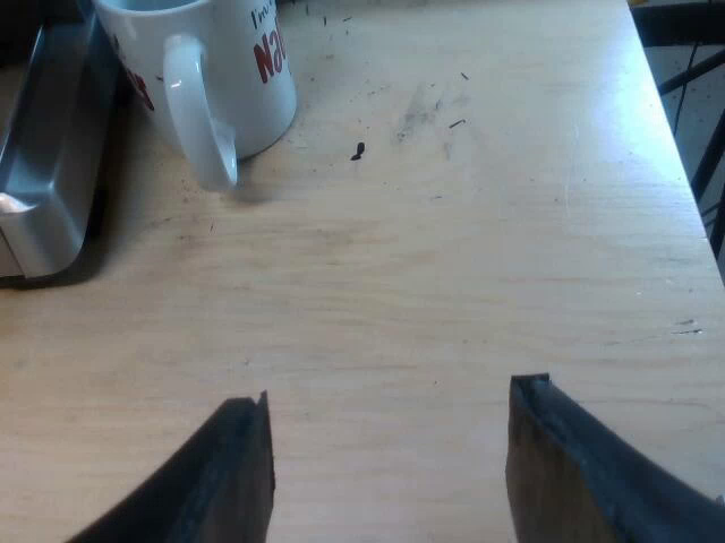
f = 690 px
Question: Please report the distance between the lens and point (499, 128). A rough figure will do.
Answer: 0.37 m

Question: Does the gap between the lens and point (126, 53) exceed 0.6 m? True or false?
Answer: false

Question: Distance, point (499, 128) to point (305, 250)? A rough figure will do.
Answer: 0.12 m

